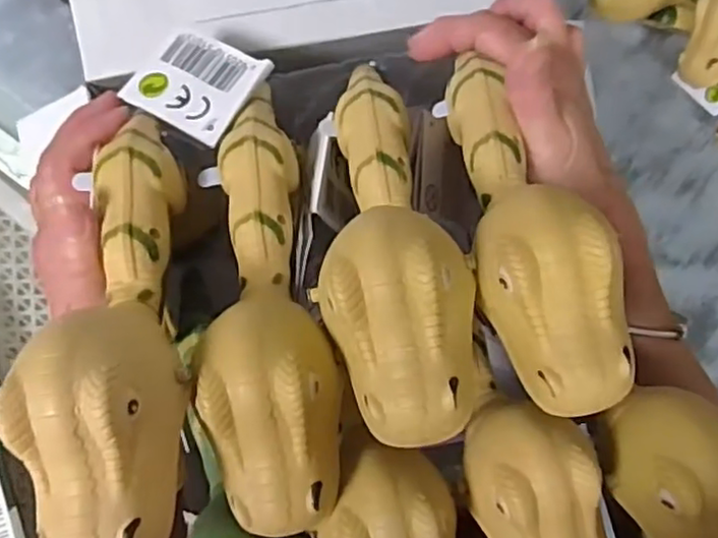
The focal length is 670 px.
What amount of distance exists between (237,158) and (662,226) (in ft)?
1.390

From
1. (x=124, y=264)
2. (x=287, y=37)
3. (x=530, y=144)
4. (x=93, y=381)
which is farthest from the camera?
(x=287, y=37)

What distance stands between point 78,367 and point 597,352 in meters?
0.147

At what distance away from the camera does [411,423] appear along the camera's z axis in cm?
19.3

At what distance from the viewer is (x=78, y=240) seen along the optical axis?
9.75 inches

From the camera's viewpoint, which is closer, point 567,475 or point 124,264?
point 567,475

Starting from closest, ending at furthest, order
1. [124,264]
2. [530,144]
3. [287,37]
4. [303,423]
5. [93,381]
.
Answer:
[93,381] < [303,423] < [124,264] < [530,144] < [287,37]

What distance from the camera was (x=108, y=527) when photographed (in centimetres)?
17.8

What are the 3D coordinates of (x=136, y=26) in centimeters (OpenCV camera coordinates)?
(-10.6, -11.5, 33.3)

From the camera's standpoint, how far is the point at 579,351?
0.661ft

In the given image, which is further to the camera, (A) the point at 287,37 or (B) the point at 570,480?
(A) the point at 287,37

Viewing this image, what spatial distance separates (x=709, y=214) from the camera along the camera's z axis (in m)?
0.560

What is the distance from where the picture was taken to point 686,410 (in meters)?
0.221

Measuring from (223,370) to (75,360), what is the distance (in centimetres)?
4.0

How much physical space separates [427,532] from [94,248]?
155mm

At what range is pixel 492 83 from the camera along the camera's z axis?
11.12 inches

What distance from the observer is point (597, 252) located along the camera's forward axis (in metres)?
0.196

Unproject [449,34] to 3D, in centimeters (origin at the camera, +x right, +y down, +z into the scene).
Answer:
(4.1, -10.7, 31.1)

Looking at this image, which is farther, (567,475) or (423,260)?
(567,475)

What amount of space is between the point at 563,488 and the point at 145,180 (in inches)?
7.32

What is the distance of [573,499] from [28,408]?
0.538 ft

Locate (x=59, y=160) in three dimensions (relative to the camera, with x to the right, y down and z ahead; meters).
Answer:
(-0.117, -0.042, 0.272)

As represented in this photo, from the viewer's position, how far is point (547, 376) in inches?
7.96
